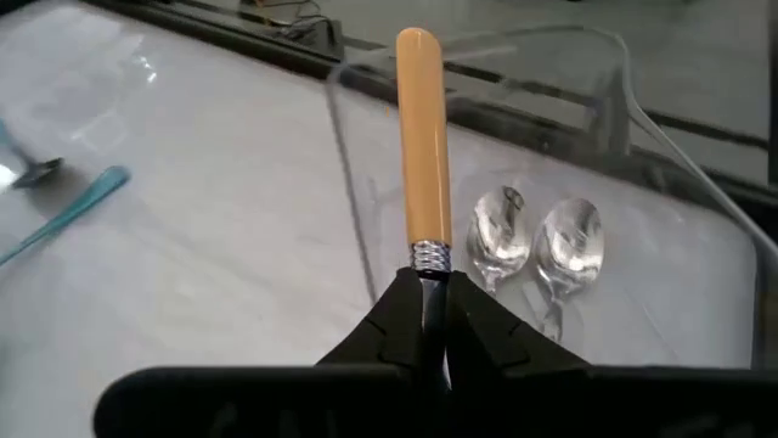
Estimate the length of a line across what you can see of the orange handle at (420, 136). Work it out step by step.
Physical size ≈ 1.4 cm
Edges: (402, 138), (445, 135)
Size in pixels = √((445 − 402)² + (138 − 135)²) = 43 px
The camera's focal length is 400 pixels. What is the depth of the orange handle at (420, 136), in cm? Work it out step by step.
Depth = focal length × physical size ÷ size in pixels = 400 × 1.4 ÷ 43 = 13.0 cm
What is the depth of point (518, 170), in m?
0.31
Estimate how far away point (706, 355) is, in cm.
21.8
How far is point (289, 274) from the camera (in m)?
0.27
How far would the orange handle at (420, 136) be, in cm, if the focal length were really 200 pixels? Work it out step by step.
Depth = focal length × physical size ÷ size in pixels = 200 × 1.4 ÷ 43 = 6.5 cm
